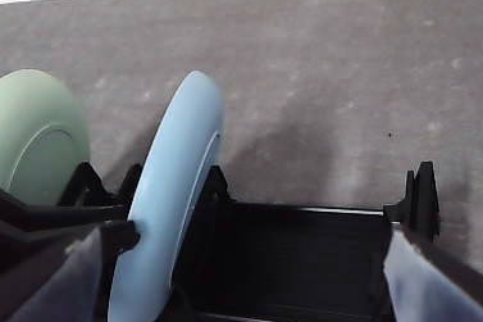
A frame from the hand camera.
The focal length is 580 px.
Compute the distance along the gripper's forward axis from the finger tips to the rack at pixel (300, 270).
11.1 in.
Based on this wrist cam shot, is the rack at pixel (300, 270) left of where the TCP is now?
No.
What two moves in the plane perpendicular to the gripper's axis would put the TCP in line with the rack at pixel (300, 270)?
Right: 1.8 in / down: 8.2 in.
